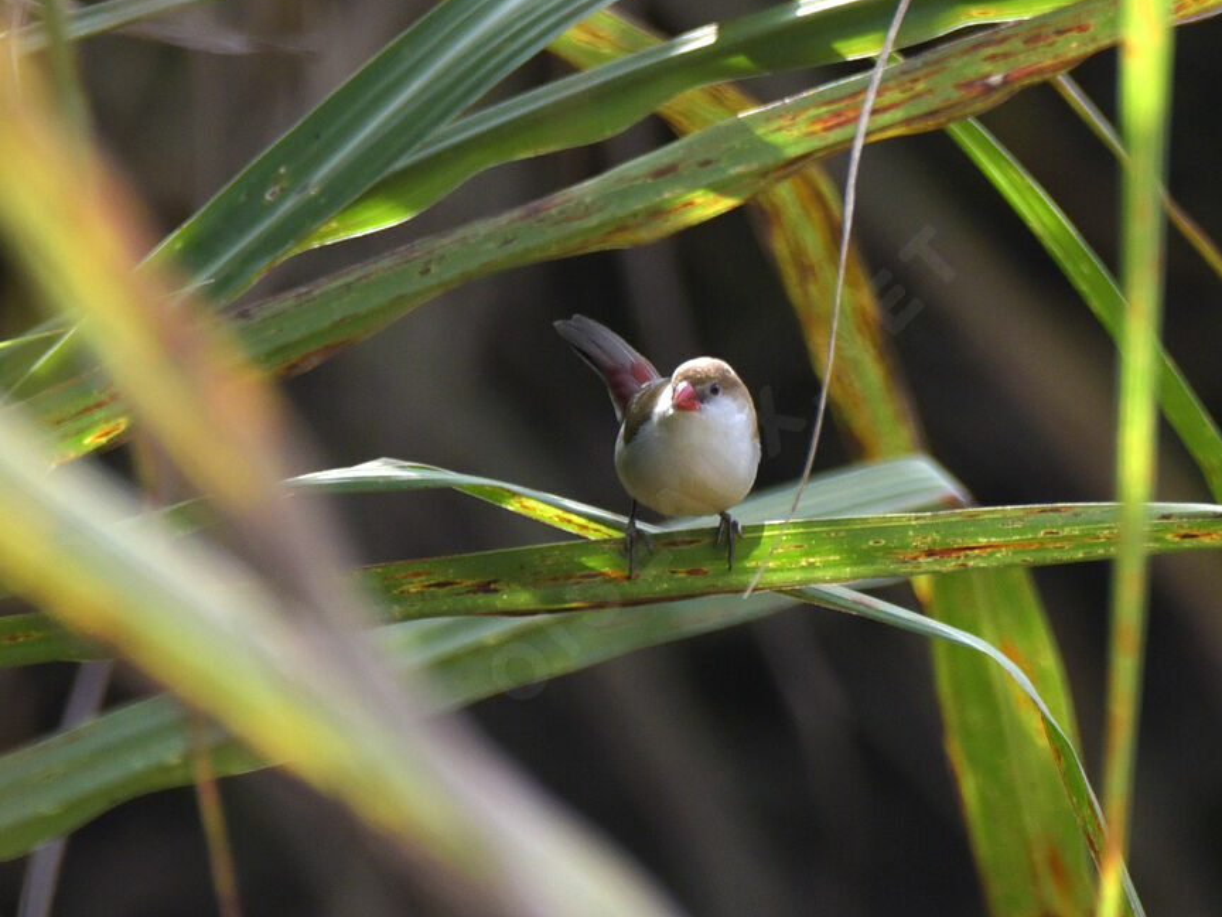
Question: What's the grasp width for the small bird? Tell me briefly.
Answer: Probably around 4.0 cm.

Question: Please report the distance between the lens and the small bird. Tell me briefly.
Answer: Close to 53.4 cm.

